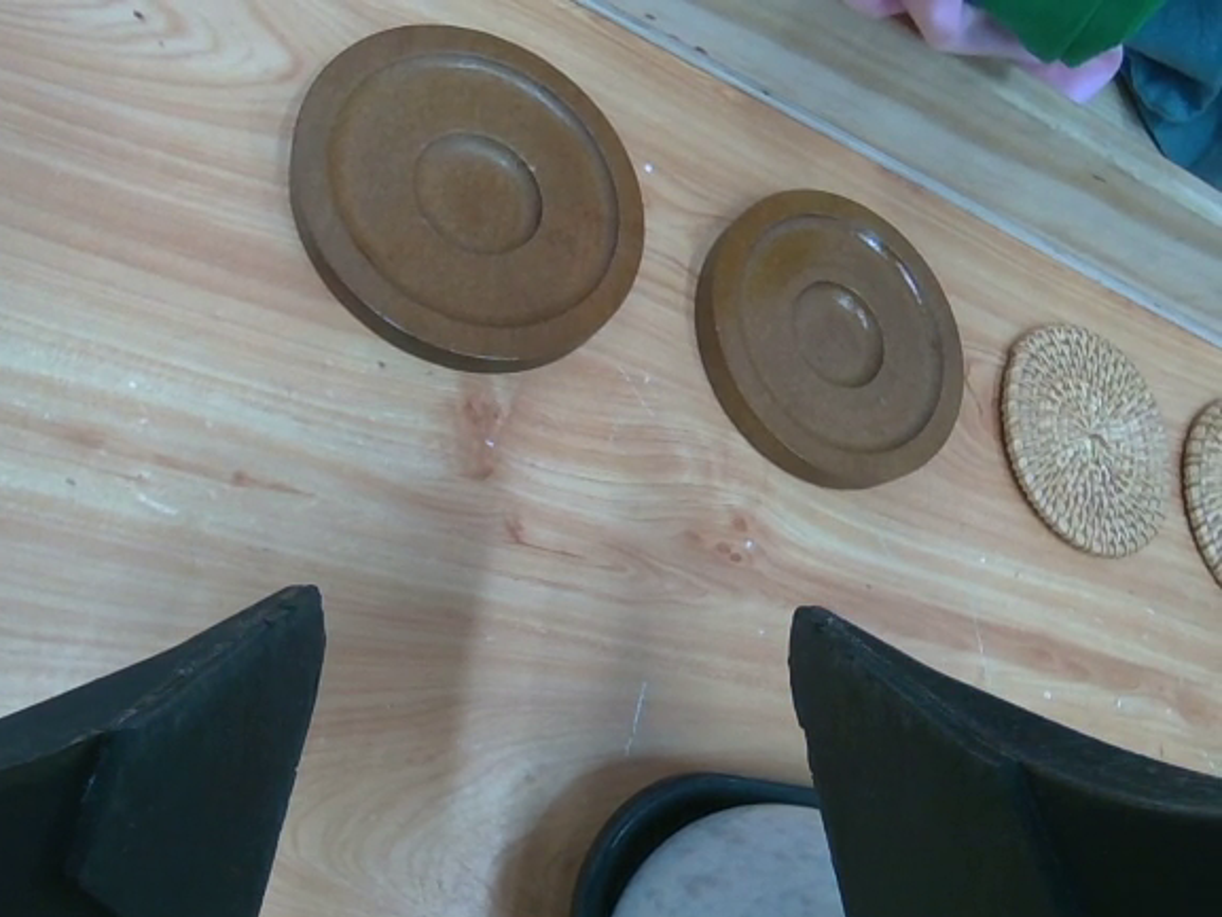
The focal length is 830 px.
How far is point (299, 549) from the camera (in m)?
0.217
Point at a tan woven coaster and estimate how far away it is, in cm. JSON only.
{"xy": [1087, 454], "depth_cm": 33.4}
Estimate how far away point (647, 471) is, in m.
0.261
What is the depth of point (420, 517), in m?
0.231
